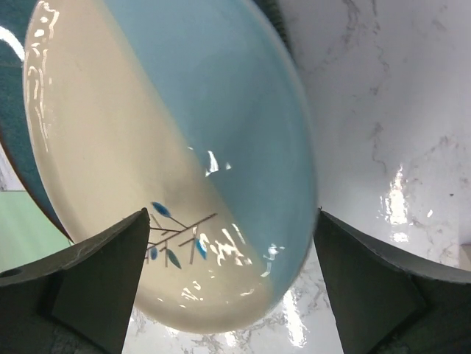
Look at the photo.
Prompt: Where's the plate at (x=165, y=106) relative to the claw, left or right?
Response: left

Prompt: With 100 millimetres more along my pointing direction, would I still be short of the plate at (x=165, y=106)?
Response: No.

